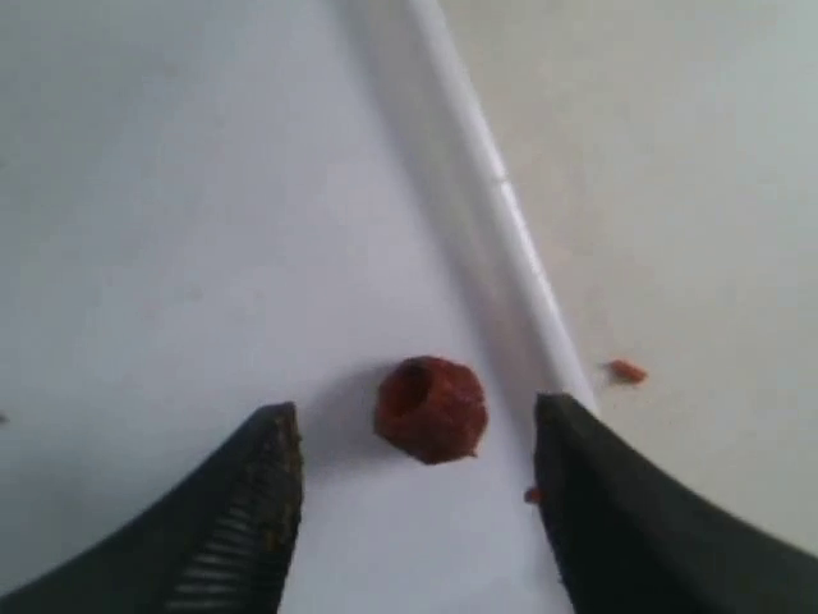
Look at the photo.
Operator: fingers to the tray located at <193, 191> how far
Roughly is fine. Say it as you would aloud.
Robot: three inches
